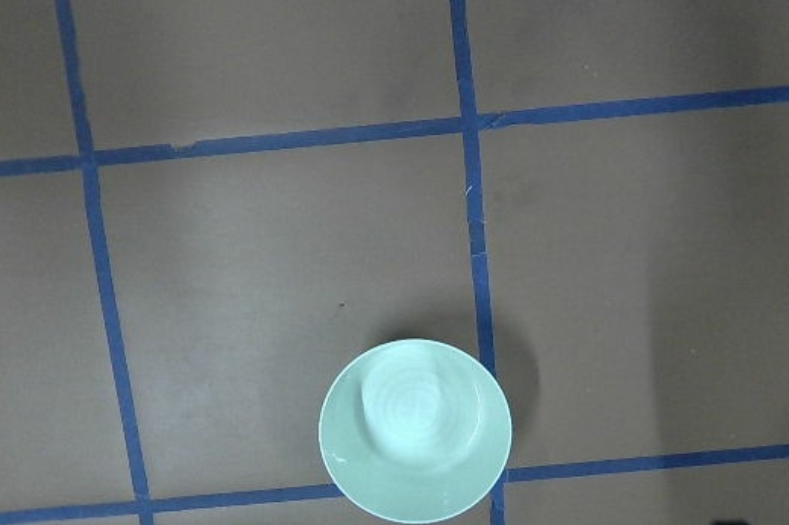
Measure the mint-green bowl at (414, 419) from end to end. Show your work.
Physical size: about 12.0 cm
Edge pixels: (319, 431), (510, 431)
Size in pixels = 510 - 319 = 191 px
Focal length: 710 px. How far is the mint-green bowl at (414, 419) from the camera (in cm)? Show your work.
Distance from the camera = focal length * physical size / size in pixels = 710 * 12.0 / 191 = 44.6 cm
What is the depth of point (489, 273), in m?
0.461
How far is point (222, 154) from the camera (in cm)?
44.7
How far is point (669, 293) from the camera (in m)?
0.464
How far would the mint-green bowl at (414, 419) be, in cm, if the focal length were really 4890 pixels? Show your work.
Distance from the camera = focal length * physical size / size in pixels = 4890 * 12.0 / 191 = 307.2 cm
